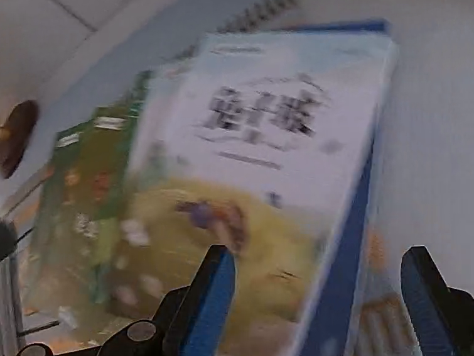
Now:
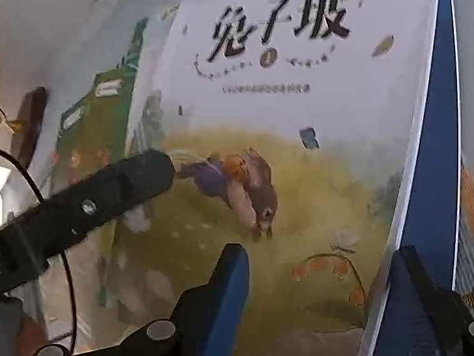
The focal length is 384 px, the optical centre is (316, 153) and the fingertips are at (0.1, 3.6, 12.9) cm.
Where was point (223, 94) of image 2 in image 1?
[215, 156]
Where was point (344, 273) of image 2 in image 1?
[288, 288]
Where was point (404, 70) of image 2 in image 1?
[344, 168]
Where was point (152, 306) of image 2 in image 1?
[142, 301]
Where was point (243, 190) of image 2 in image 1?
[225, 227]
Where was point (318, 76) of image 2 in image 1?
[286, 159]
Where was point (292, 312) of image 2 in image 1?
[251, 311]
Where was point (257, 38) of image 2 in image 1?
[244, 119]
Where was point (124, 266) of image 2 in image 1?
[123, 268]
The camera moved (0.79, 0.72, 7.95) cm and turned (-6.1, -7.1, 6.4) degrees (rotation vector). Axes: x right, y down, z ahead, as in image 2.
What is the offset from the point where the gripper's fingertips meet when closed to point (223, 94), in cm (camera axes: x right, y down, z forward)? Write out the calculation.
Match in image 1: (215, 156)
Lens distortion: small
Corrected for the turn = (215, 156) rotated by (6.1, 7.1, -6.4) degrees = (263, 124)
Parallax in x = 263 − 223 = 40 px
Pixels from centre = 263 − 316 = -53 px
Depth = (focal length × move right − pixels from centre × move ahead) ÷ parallax = (384 × 0.79 − (-53) × 7.95) ÷ 40 = (303.36 − (-421.35)) ÷ 40 = 724.71 ÷ 40 = 18.1 cm
Right of the camera = (x − centre x) × depth ÷ focal length = (223 − 316) × 18.1 ÷ 384 = -4.4 cm
Down from the camera = (y − centre y) × depth ÷ focal length = (94 − 153) × 18.1 ÷ 384 = -2.8 cm
Offset = (right, down, depth) − fingertips = (-4.4, -2.8, 18.1) − (0.1, 3.6, 12.9) = (-4.5, -6.4, 5.2) cm
Would closing now pinch that exact spot? no
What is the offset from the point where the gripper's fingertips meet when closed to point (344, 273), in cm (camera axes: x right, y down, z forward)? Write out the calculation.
Match in image 1: (288, 288)
Lens distortion: too large to triangulate
Estimated depth ≈ 13.2 cm
Right of the camera ≈ 1.0 cm
Down from the camera ≈ 4.3 cm
Offset = (right, down, depth) − fingertips = (1.0, 4.3, 13.2) − (0.1, 3.6, 12.9) = (0.9, 0.7, 0.3) cm
Would closing now pinch that exact spot? yes
